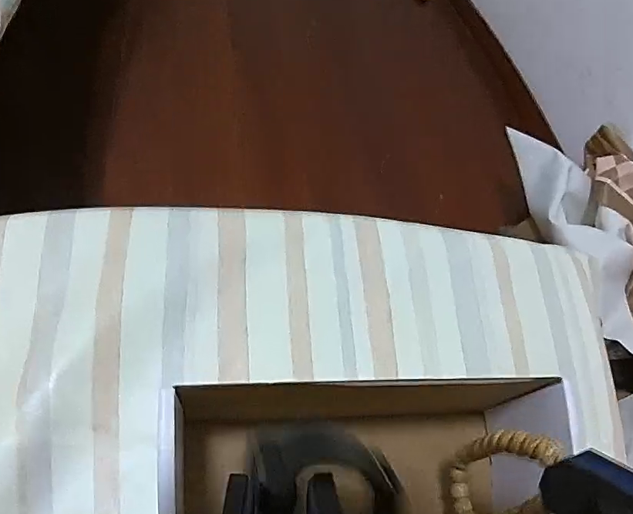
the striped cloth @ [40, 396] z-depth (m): 0.199
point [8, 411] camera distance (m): 0.191
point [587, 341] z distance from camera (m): 0.301
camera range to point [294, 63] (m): 1.051
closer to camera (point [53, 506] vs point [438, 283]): point [53, 506]
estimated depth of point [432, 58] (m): 1.208
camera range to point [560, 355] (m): 0.289
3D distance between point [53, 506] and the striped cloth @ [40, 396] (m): 0.056
